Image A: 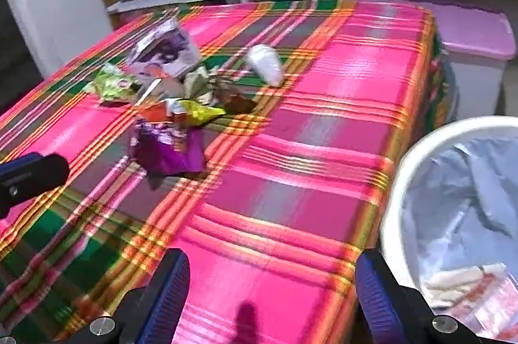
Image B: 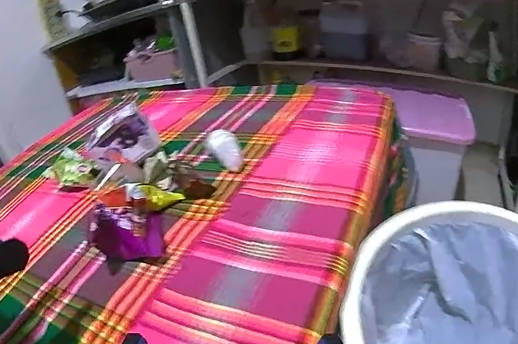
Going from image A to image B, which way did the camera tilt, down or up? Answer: Up
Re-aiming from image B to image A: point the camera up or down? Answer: Down
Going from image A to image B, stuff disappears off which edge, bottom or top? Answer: Bottom
